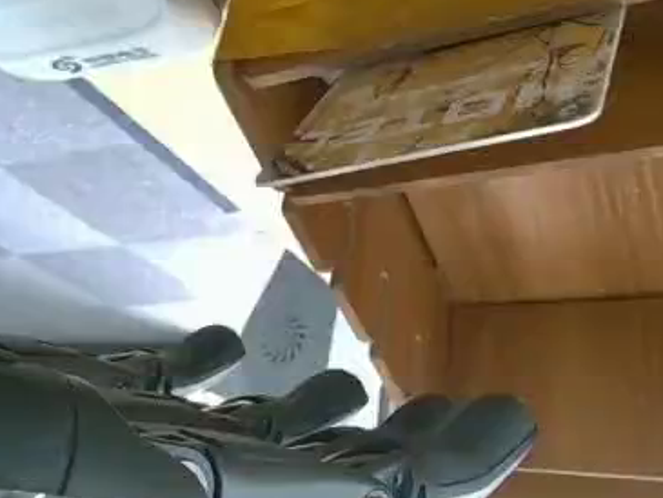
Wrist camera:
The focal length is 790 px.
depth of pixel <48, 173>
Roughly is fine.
Approximately 207 centimetres.

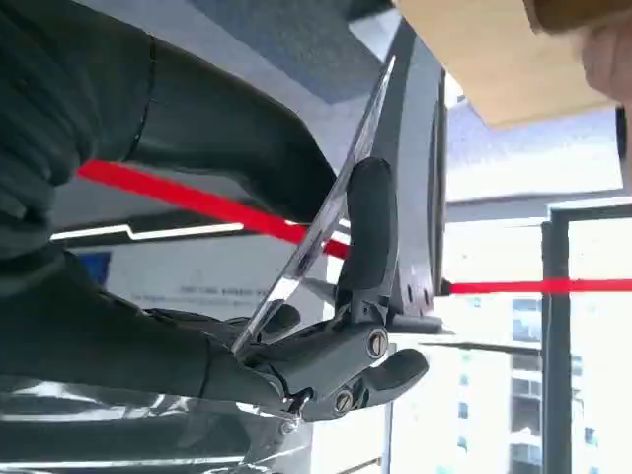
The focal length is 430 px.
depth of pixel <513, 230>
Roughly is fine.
Approximately 332 centimetres.

